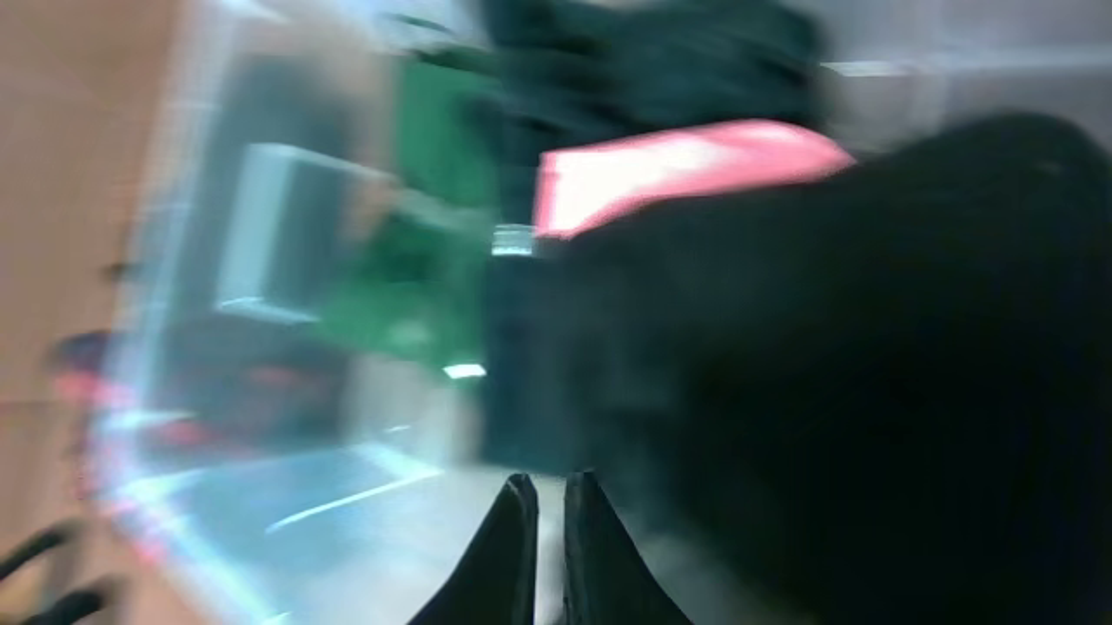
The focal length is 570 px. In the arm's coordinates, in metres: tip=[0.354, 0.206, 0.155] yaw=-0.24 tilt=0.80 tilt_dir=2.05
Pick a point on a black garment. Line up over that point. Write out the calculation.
Black garment: at (827, 355)
Spot straight below the gripper: (725, 463)
Error right in the image: about 0.030 m
Error up in the image: about 0.033 m
Image right, in the arm's axes = (cos(yaw), sin(yaw)) = (cos(-0.24), sin(-0.24)) = (0.971, -0.238)
Image up, in the arm's axes = (-sin(yaw), cos(yaw)) = (0.238, 0.971)
Move = error right * image right + error up * image up = 0.030 * (0.971, -0.238) + 0.033 * (0.238, 0.971) = (0.037, 0.025) m
Target = tip + move = (0.354, 0.206) + (0.037, 0.025) = (0.391, 0.231) m
Distance to move = sqrt(0.037^2 + 0.025^2) = 0.045 m
Lined up before the move (within 0.02 m)? 0.045 >= 0.02, so no
